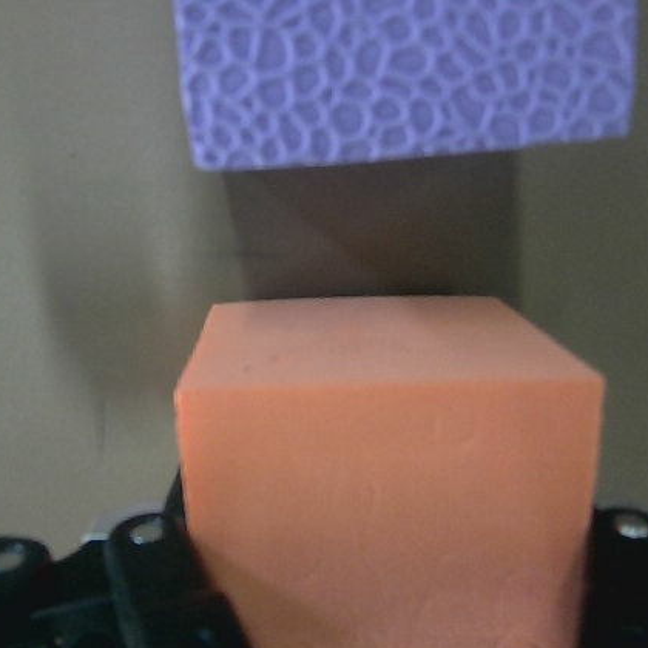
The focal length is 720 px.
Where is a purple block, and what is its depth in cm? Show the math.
Position in the image: (347, 37)
Edge pixels: (179, 41), (634, 41)
Span in pixels = 634 - 179 = 455 px
Actual span ≈ 5.8 cm
Distance = focal length · actual span / span in pixels = 720 · 5.8 / 455 = 9.2 cm
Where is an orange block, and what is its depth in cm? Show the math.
Position in the image: (391, 452)
Edge pixels: (184, 475), (594, 475)
Span in pixels = 594 - 184 = 410 px
Actual span ≈ 6.1 cm
Distance = focal length · actual span / span in pixels = 720 · 6.1 / 410 = 10.7 cm
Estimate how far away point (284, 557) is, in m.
0.11
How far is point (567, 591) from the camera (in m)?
0.11
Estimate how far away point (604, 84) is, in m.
0.09
